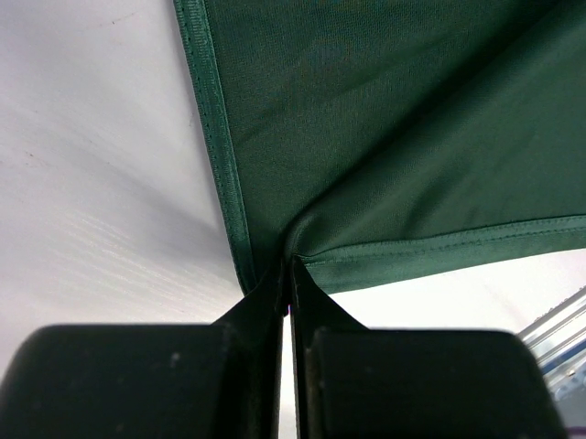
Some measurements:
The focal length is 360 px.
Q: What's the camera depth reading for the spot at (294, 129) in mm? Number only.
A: 119
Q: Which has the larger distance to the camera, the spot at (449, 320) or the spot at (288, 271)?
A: spot at (449, 320)
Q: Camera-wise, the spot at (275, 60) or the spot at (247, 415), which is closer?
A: spot at (247, 415)
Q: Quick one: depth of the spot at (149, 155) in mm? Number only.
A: 114
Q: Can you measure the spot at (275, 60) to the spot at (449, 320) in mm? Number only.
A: 176
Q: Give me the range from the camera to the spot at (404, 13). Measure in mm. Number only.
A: 108
